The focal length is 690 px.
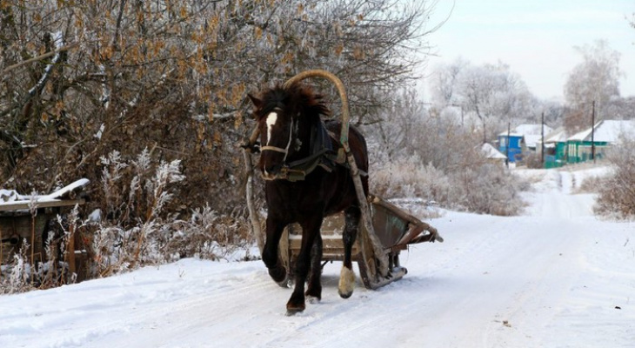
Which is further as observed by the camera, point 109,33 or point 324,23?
point 324,23

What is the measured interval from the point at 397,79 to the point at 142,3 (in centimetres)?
593

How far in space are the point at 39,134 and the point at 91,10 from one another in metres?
2.40

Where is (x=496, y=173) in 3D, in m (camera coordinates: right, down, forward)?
(10.22, -0.02, 39.62)

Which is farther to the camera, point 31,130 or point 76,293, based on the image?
point 31,130

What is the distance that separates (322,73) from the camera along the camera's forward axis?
23.9ft

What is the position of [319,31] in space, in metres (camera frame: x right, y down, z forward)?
(0.04, -2.64, 12.86)

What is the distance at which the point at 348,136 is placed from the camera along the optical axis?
25.7 feet

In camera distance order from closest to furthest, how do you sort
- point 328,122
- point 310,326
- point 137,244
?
1. point 310,326
2. point 328,122
3. point 137,244

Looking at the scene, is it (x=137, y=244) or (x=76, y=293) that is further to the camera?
(x=137, y=244)

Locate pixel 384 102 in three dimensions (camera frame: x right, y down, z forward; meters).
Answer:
(1.46, -1.58, 15.25)

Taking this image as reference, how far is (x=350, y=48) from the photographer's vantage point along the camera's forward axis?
1371 centimetres

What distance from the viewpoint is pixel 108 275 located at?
8.91 m

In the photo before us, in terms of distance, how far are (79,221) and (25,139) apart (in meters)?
1.99

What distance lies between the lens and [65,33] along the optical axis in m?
11.4

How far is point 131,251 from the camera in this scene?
31.9ft

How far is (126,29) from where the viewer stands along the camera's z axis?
10.8 m

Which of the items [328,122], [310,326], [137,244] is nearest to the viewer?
[310,326]

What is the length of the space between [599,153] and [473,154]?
47.3 metres

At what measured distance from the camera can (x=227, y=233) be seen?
1101 cm

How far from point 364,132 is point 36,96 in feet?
44.1

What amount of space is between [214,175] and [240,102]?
1.42 m

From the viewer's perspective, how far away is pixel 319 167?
692cm
